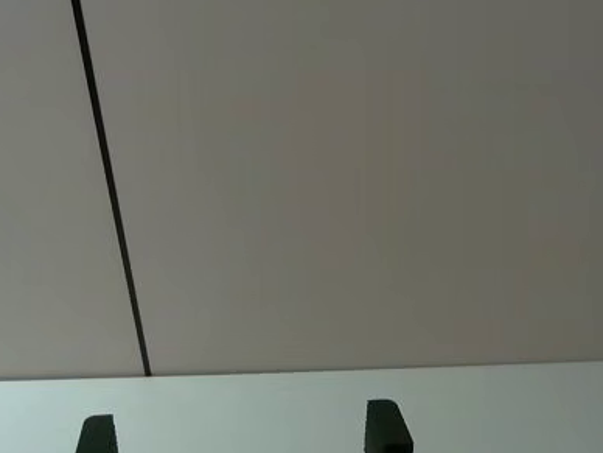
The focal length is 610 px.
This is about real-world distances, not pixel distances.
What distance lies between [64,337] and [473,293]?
27.1cm

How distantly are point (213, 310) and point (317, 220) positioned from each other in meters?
0.096

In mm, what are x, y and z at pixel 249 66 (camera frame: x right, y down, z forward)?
(-26, -77, 296)

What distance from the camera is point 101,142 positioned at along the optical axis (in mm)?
315

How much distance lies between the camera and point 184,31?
283 mm

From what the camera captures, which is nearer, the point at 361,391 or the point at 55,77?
the point at 55,77

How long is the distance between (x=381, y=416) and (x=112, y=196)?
0.226 m

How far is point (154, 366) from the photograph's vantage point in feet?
1.390

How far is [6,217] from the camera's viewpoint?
0.338 meters

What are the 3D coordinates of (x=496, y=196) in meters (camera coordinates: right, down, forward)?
(0.107, -0.016, 0.356)

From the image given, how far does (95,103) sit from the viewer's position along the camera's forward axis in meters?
0.301

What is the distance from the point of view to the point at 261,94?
306mm

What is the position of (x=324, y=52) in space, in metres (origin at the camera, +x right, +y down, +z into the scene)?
(0.010, -0.082, 0.295)

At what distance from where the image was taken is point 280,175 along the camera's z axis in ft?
1.102

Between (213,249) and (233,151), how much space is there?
6.8 cm

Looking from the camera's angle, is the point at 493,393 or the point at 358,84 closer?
the point at 358,84

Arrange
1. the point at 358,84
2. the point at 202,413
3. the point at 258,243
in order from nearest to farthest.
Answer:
1. the point at 358,84
2. the point at 258,243
3. the point at 202,413

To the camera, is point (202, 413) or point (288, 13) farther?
point (202, 413)

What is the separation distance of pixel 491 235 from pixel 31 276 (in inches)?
11.02

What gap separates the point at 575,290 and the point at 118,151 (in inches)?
11.54

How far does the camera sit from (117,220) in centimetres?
34.6

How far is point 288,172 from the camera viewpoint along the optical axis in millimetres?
335

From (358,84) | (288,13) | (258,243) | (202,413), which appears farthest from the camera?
(202,413)
